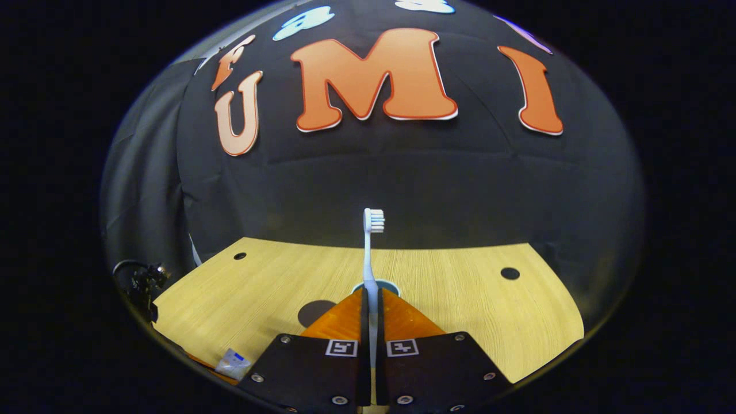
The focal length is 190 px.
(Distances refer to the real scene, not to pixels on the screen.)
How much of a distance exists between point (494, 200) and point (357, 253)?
40.2 cm

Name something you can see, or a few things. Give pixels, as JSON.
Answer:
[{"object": "toothbrush", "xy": [368, 265]}]

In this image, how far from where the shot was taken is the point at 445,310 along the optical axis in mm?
270

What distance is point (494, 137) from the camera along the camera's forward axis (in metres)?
0.289

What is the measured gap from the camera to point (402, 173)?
390 millimetres

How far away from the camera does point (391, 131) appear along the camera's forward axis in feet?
1.123

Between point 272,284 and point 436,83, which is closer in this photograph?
point 436,83

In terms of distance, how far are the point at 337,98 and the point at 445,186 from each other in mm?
322

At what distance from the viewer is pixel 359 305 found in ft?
0.370

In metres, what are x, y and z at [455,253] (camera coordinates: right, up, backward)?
(0.228, -0.125, -0.439)

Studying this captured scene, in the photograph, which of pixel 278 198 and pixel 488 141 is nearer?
pixel 488 141

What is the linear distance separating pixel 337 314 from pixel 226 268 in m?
0.608

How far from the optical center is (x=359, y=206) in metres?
0.464

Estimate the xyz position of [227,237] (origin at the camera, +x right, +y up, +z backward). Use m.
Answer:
(-0.632, -0.130, -0.638)

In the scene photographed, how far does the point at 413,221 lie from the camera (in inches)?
17.73

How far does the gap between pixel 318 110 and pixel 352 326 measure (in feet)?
1.415

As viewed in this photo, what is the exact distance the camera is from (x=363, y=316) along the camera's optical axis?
98mm

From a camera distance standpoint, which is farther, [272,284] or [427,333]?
[272,284]
